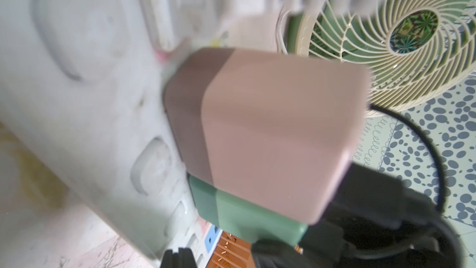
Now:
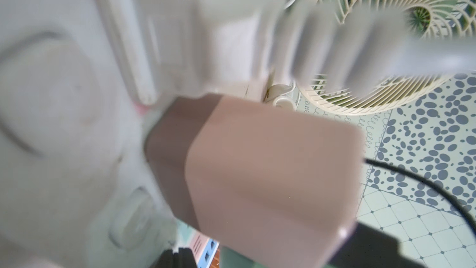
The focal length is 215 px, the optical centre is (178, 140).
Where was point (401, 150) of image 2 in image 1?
[408, 156]
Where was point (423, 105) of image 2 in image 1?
[431, 111]
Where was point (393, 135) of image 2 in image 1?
[400, 140]
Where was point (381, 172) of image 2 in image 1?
hidden
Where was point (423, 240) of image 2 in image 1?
hidden
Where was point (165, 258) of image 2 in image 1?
on the gripper
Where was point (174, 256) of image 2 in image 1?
on the gripper
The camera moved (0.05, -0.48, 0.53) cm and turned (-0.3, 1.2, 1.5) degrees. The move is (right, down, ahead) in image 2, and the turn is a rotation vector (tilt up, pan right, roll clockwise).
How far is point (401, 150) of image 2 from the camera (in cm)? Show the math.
Match in image 1: (408, 156)
Lens distortion: small
With the camera's turn undone = (408, 156) rotated by (0.3, -1.2, -1.5) degrees = (399, 149)
Parallax in x = 399 - 401 = -2 px, too small to triangulate
Depth ≈ 56.5 cm
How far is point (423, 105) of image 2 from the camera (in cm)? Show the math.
Match in image 1: (431, 111)
Lens distortion: small
With the camera's turn undone = (431, 111) rotated by (0.3, -1.2, -1.5) degrees = (420, 104)
Parallax in x = 420 - 423 = -3 px, too small to triangulate
Depth ≈ 55.6 cm
